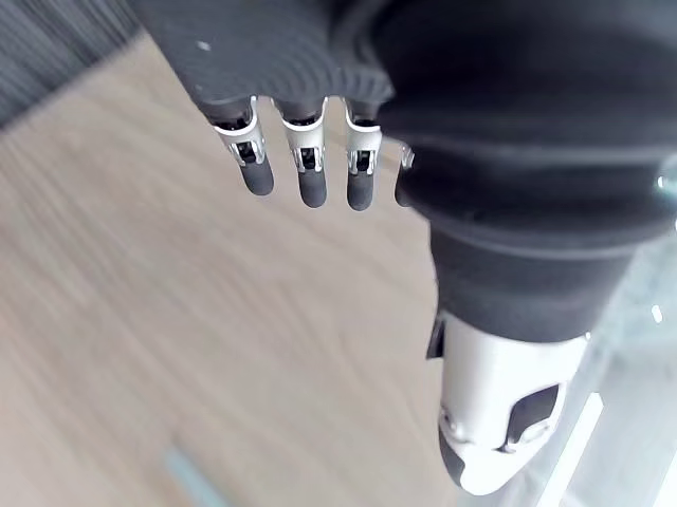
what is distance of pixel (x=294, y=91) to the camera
about 64 mm
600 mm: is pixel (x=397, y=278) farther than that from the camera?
no
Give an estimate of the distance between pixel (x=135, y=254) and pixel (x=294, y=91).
about 499 mm
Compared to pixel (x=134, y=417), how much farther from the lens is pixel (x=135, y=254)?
about 75 mm
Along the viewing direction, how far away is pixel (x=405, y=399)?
about 366 mm
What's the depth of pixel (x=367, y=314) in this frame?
about 402 mm
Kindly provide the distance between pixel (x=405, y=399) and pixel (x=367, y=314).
about 107 mm
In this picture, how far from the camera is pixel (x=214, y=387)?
about 393 mm
